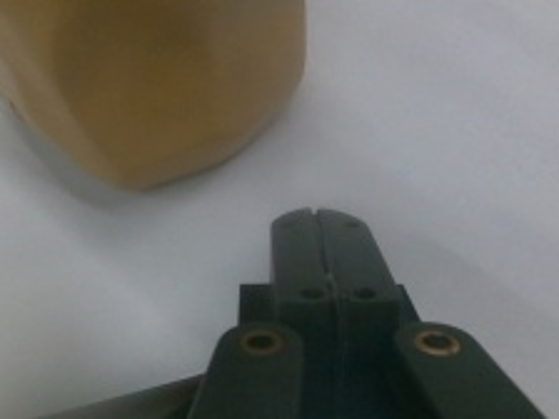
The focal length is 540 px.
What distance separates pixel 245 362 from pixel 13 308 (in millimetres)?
76

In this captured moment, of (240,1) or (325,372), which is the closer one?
(325,372)

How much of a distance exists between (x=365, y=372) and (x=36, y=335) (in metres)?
0.076

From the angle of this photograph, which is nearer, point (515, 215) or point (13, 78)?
point (13, 78)

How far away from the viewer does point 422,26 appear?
15.7 cm

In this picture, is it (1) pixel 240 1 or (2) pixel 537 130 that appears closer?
(1) pixel 240 1

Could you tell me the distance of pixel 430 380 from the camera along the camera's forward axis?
0.203 feet

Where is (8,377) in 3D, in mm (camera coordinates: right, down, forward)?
(-57, 36, 112)

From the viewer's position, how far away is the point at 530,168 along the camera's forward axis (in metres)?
0.136

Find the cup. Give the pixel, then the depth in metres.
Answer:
(123, 46), 0.092 metres

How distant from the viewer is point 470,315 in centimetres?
11.9

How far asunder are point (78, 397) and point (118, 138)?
0.177 ft

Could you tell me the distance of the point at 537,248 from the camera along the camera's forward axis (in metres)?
0.126

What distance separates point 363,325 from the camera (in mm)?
75

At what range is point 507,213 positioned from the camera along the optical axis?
0.130 m

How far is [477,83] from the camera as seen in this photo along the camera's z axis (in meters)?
0.148

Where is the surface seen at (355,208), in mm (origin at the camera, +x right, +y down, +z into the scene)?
(18, 0, 131)

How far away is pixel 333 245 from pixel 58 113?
0.060m
